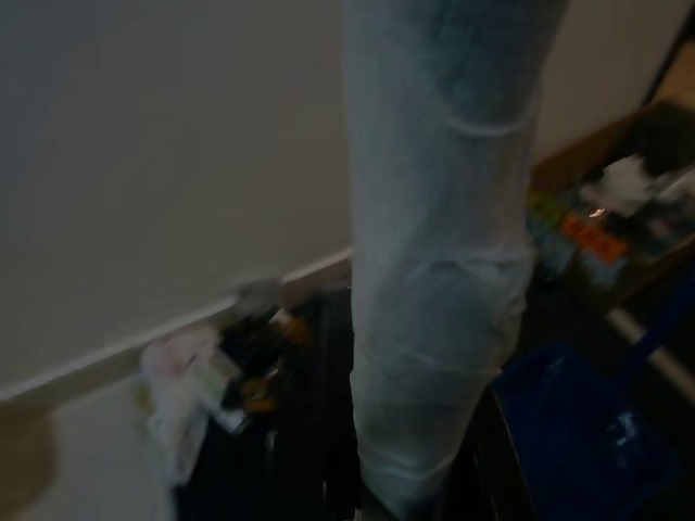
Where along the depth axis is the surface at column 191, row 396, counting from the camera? about 26.0 inches
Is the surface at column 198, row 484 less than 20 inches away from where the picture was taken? no
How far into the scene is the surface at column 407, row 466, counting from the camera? about 2.4 inches
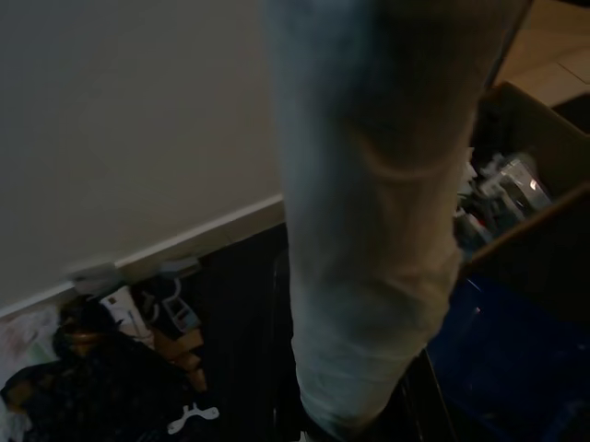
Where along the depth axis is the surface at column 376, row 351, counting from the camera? about 2.6 inches
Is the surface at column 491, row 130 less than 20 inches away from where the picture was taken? no
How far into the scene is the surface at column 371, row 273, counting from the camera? about 2.8 inches
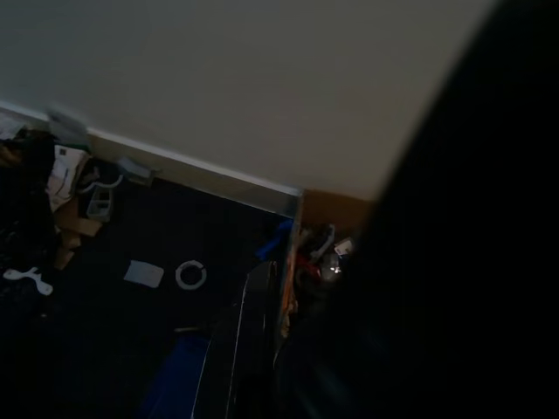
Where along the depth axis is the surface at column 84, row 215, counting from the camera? about 26.9 inches
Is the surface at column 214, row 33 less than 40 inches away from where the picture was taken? yes
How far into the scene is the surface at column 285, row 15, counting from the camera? about 16.3 inches
